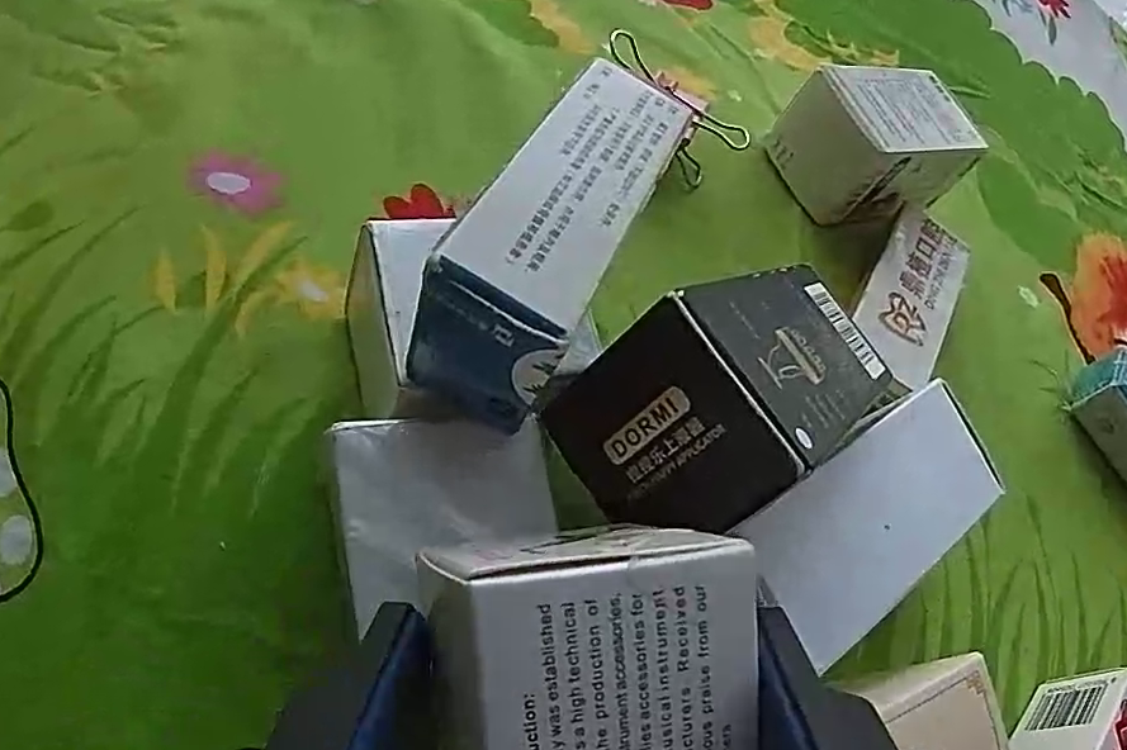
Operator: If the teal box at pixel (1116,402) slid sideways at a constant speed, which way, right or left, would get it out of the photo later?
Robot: left
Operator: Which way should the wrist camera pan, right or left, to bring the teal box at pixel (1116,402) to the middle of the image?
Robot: right
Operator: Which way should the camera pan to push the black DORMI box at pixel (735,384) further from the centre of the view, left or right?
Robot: left
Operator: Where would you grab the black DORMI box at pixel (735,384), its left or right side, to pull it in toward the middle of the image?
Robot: left
